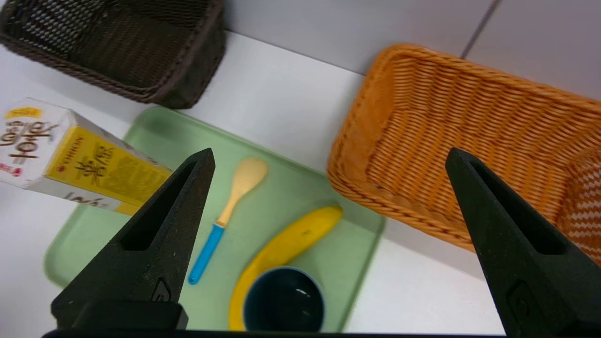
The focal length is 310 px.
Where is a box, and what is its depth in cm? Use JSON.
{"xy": [65, 161], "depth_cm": 20.9}
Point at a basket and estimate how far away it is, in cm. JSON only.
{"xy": [141, 47], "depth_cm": 48.9}
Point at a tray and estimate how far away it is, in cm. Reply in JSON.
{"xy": [165, 134], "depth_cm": 44.0}
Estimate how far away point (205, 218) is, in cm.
39.6
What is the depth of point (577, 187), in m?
0.345
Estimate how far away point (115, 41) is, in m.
0.499
